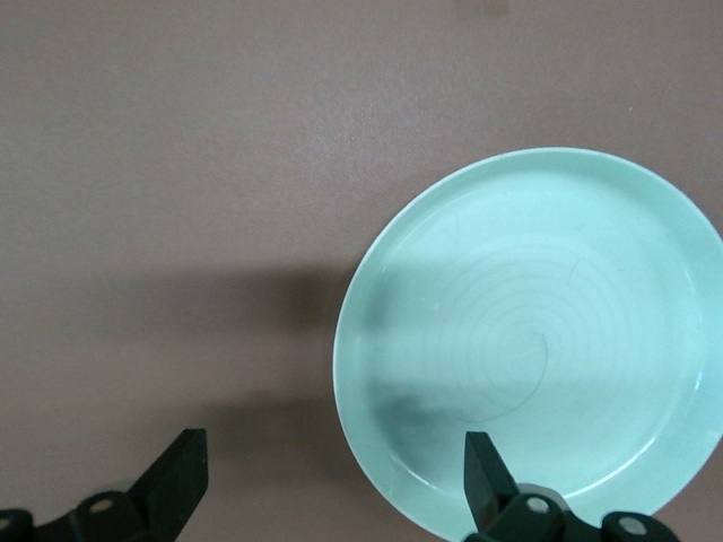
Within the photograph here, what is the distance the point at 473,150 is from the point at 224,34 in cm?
11.7

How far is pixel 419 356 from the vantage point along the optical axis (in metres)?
0.202

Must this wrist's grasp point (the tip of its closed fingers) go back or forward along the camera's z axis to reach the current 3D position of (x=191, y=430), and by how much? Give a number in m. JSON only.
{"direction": "back", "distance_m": 0.020}

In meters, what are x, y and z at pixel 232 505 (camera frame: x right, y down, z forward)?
(-0.064, 0.111, 0.209)

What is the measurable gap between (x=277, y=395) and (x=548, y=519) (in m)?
0.133

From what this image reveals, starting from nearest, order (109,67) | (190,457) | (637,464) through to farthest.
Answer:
1. (190,457)
2. (109,67)
3. (637,464)

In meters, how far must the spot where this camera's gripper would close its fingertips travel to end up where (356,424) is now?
0.033

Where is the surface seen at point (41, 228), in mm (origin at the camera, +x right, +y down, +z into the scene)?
(-140, -20, 188)

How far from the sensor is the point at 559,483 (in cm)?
21.3

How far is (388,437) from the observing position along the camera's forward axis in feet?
0.669

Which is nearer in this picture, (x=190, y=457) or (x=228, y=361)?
(x=190, y=457)

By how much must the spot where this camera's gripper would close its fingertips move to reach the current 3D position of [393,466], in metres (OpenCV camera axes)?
(0.024, 0.027, 0.039)

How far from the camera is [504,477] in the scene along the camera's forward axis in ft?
0.388

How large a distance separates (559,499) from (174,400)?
0.165 meters

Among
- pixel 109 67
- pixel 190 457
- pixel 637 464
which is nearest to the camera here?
pixel 190 457

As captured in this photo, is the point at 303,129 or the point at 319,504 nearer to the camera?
the point at 303,129

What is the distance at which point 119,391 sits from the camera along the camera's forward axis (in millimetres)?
199

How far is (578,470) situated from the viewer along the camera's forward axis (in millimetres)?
213

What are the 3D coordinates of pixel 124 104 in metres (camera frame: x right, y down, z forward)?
(-0.101, -0.072, 0.183)

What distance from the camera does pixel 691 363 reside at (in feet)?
0.672

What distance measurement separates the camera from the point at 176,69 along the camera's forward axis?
182 mm

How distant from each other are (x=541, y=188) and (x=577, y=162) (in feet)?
0.058

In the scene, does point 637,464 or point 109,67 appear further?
point 637,464

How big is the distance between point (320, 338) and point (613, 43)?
18.5 cm

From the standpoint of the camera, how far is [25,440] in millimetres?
200

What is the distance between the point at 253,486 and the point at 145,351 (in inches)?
3.22

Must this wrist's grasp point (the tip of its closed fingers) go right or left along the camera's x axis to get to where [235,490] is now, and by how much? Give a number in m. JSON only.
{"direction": "left", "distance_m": 0.052}
